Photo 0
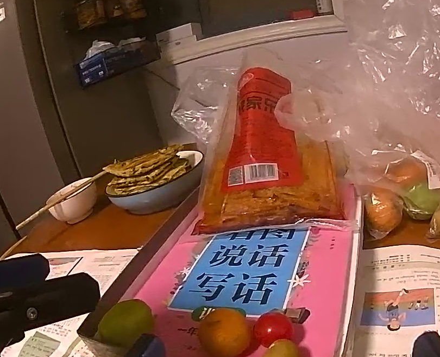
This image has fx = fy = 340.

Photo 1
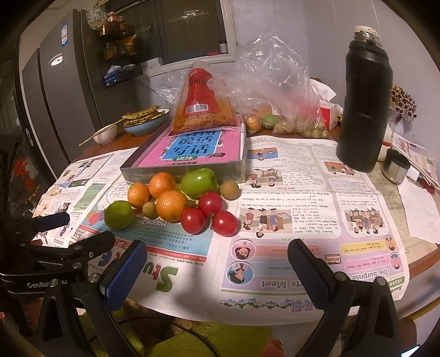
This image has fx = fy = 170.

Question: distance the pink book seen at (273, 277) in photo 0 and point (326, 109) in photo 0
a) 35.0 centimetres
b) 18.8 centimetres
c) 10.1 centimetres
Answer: b) 18.8 centimetres

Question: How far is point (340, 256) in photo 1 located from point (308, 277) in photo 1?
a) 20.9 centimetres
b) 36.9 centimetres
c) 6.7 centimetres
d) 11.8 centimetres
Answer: d) 11.8 centimetres

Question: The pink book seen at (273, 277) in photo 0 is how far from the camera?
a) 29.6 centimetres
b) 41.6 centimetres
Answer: a) 29.6 centimetres

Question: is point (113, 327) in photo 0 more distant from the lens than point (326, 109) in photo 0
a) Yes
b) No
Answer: b) No

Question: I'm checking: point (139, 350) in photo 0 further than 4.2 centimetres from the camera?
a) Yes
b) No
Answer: a) Yes

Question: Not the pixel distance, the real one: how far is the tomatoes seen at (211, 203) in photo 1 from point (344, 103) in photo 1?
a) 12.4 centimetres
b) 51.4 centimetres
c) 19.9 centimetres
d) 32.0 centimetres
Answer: d) 32.0 centimetres

